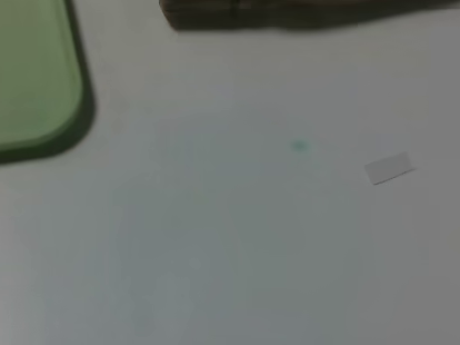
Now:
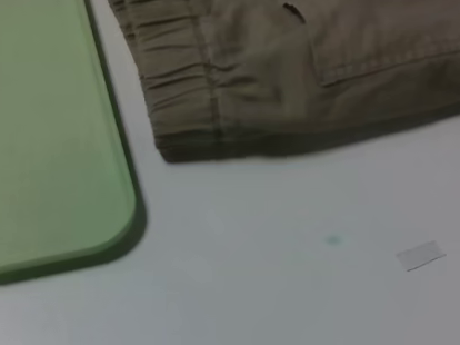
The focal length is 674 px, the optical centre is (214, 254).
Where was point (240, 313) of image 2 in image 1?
[194, 222]
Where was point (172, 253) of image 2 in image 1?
[123, 150]
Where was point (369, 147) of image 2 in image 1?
[347, 41]
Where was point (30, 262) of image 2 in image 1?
out of view
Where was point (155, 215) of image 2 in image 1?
[104, 104]
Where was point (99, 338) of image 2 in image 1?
[38, 241]
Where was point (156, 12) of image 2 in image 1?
out of view
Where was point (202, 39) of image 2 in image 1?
out of view
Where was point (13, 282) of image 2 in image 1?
out of view
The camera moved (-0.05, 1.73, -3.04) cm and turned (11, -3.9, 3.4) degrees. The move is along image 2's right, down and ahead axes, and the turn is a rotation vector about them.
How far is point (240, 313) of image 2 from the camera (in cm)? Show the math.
In image 1: (194, 222)
Lens distortion: small
With the camera's turn undone = (194, 222) rotated by (-11, 3.9, -3.4) degrees = (242, 352)
Parallax in y = 352 - 313 = 39 px
Pixels from centre = 352 - 254 = 98 px
Depth = (focal length * move down - pixels from centre * move ahead) / parallax = (674 * 1.73 - 98 * (-3.04)) / 39 = (1166.02 - (-297.92)) / 39 = 1463.94 / 39 = 37.5 cm
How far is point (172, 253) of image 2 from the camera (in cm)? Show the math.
In image 1: (123, 150)
Lens distortion: small
With the camera's turn undone = (123, 150) rotated by (-11, 3.9, -3.4) degrees = (168, 285)
Parallax in y = 285 - 253 = 32 px
Pixels from centre = 285 - 254 = 31 px
Depth = (focal length * move down - pixels from centre * move ahead) / parallax = (674 * 1.73 - 31 * (-3.04)) / 32 = (1166.02 - (-94.24)) / 32 = 1260.26 / 32 = 39.4 cm
